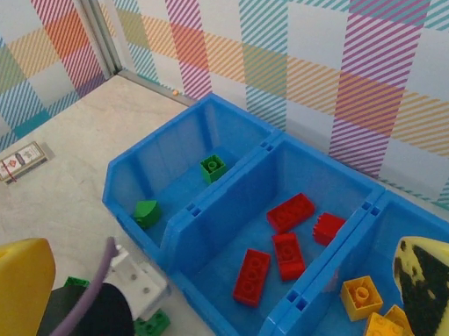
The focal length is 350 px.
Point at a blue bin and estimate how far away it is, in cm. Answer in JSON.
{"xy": [209, 239], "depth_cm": 45.2}
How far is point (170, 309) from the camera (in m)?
0.44
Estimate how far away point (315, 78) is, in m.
0.53
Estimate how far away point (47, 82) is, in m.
0.81
